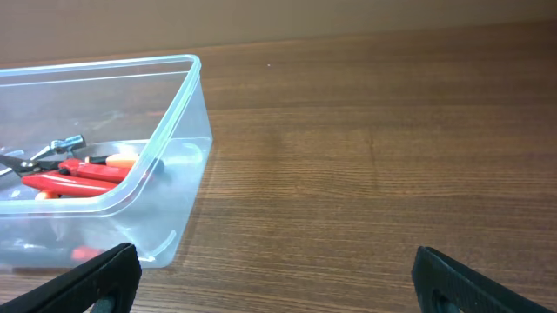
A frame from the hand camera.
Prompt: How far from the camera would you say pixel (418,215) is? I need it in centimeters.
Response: 23.4 centimeters

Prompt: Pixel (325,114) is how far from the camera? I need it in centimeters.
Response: 35.2 centimeters

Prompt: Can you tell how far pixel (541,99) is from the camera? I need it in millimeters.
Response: 333 millimeters

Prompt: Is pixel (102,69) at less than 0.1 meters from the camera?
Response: no

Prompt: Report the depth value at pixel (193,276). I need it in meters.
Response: 0.214 meters

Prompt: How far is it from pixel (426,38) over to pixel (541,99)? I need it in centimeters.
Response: 21.4 centimeters

